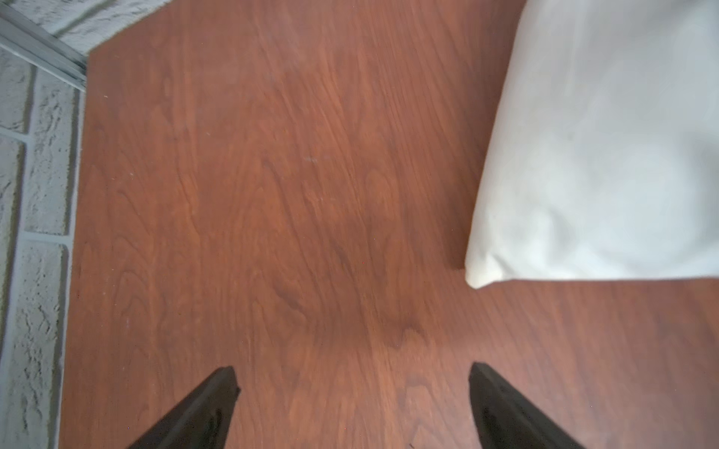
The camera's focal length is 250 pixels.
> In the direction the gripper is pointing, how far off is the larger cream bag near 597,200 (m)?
roughly 0.057 m
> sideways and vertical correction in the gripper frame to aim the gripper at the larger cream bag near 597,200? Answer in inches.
right by 4.8 in, up by 1.8 in
